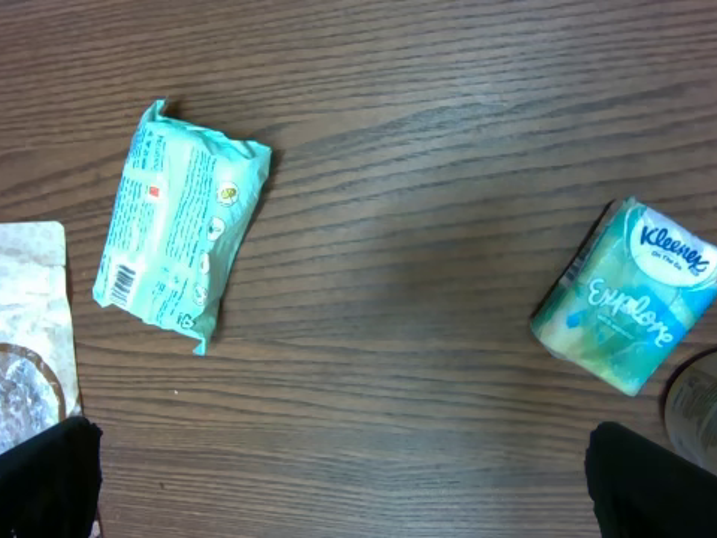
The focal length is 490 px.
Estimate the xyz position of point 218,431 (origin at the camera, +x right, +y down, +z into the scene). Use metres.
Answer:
(-0.086, 0.100, 0.298)

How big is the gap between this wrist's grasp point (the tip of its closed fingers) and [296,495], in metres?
0.23

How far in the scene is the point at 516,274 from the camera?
246 mm

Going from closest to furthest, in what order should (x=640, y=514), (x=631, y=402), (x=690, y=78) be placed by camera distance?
(x=640, y=514) < (x=690, y=78) < (x=631, y=402)

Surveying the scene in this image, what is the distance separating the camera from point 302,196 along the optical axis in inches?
10.31

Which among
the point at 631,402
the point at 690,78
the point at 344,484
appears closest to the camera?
the point at 690,78

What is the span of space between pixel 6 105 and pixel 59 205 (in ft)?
0.22

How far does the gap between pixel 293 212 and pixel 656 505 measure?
0.22 meters

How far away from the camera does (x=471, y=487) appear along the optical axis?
0.27 meters

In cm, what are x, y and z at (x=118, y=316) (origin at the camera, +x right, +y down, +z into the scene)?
(-14.8, 2.9, 29.8)

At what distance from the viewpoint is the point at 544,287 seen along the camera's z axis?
245 mm

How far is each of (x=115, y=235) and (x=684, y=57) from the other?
0.959 feet

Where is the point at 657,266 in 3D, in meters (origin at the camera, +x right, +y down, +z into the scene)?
(0.128, -0.001, 0.207)

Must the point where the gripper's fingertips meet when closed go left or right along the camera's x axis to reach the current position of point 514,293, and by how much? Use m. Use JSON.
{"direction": "right", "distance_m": 0.081}

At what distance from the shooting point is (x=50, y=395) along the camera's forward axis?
1.001 ft

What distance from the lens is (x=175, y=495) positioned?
312 mm

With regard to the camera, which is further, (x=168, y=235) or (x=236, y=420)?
(x=236, y=420)

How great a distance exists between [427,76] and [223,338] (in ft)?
0.60

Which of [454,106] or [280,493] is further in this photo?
[280,493]

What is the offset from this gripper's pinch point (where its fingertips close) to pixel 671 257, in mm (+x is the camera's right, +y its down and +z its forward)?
(134, -39, 110)

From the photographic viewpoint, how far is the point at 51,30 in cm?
27.5

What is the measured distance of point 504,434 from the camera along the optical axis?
26.2cm

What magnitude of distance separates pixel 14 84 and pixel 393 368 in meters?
0.28

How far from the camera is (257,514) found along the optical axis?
0.992ft

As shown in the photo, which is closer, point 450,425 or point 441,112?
point 441,112

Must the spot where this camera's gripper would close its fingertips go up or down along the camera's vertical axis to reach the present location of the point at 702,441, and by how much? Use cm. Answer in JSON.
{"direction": "down", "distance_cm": 3.6}

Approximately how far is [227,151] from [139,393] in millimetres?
170
